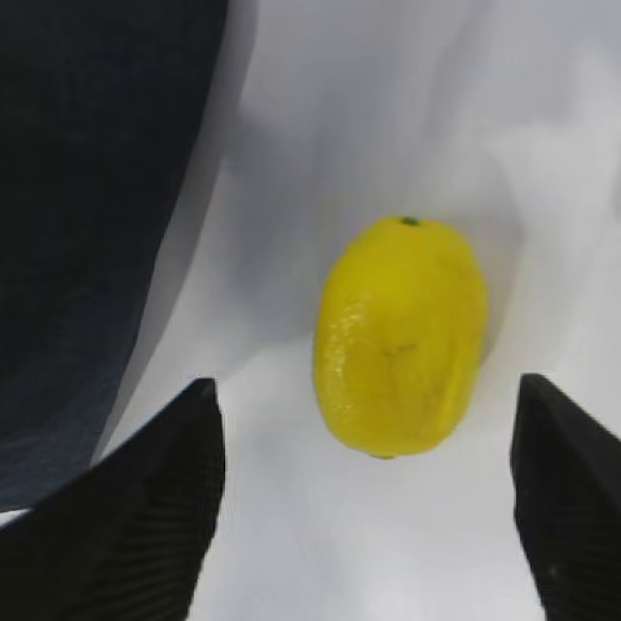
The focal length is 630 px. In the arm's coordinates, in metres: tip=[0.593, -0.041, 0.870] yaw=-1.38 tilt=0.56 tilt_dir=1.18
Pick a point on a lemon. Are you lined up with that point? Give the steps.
Lemon: pixel (399, 339)
Spot straight below the gripper: (460, 354)
Offset right in the image ≈ -0.013 m
Offset up in the image ≈ 0.005 m
Image right, in the arm's axes = (cos(yaw), sin(yaw)) = (cos(-1.38), sin(-1.38)) = (0.190, -0.982)
Image up, in the arm's axes = (-sin(yaw), cos(yaw)) = (0.982, 0.190)
Move = offset right × image right + offset up × image up = -0.013 × (0.190, -0.982) + 0.005 × (0.982, 0.190) = (0.002, 0.014) m
Target = tip + move = (0.593, -0.041) + (0.002, 0.014) = (0.595, -0.027) m
Distance to move = √(0.002² + 0.014²) = 0.014 m
Lined up (within 0.02 m)? 0.014 < 0.02, so yes
